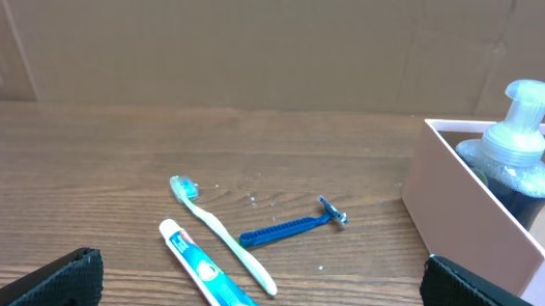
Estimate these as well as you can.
If someone wants to set a spoon beside the bottle near (502, 157) on the side opposite the gripper, which side, left or right, in the camera's view should they use?
Right.
For someone facing the lens head-on, which arm, left or right, would have to reach across their body to touch the bottle near (502, 157)?
Right.
